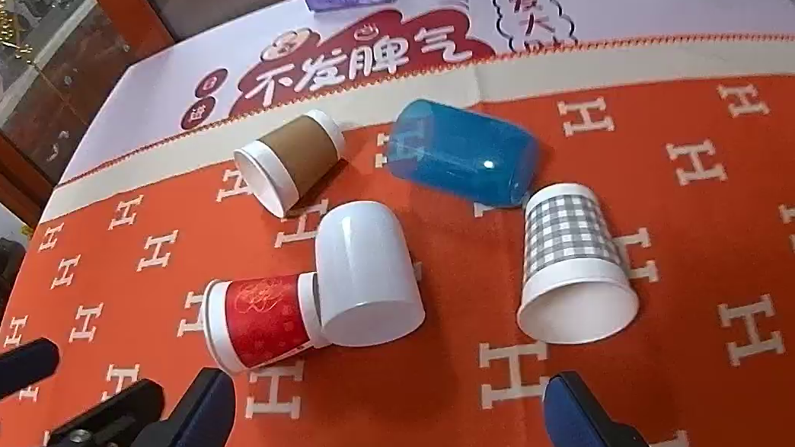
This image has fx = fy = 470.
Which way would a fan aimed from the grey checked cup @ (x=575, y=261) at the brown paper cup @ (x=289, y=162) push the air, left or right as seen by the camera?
Left.
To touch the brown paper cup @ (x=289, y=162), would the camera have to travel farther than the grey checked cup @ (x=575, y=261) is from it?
Yes.
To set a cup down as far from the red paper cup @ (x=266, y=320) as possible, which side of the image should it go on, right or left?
Right.
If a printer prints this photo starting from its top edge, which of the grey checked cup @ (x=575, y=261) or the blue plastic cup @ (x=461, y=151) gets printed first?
The blue plastic cup.
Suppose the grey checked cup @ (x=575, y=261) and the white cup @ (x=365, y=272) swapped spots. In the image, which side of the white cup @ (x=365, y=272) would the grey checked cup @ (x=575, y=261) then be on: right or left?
Left.
